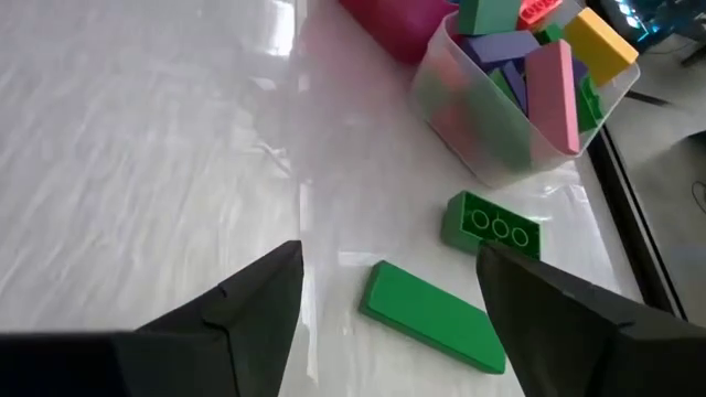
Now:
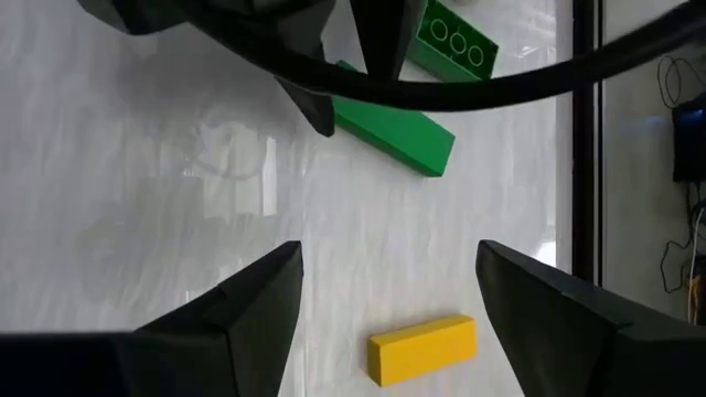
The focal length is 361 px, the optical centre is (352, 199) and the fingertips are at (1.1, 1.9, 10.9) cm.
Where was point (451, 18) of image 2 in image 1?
[488, 206]
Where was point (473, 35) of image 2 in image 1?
[513, 218]
